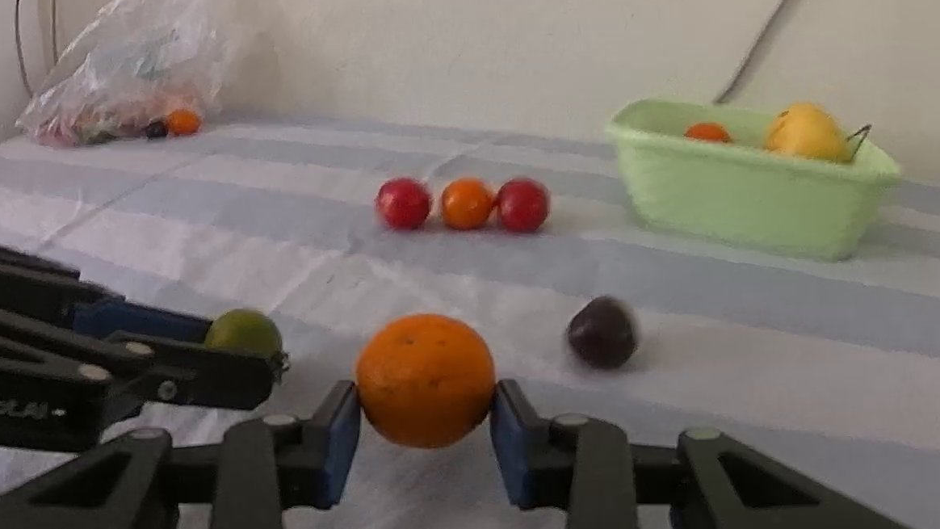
[request] Looking at this image, is the red fruit at (524, 202) too wide for a gripper whose fingers open to 0.01 m?
[a] No [b] Yes
[reply] b
[request] Robot gripper fingers open to 0.017 m: is the orange fruit at (425, 376) too wide to fit between them?
[a] No [b] Yes
[reply] b
[request] is the basket at (735, 195) down or up from the orange fruit at (425, 376) in the photo? choose one
[a] up [b] down
[reply] a
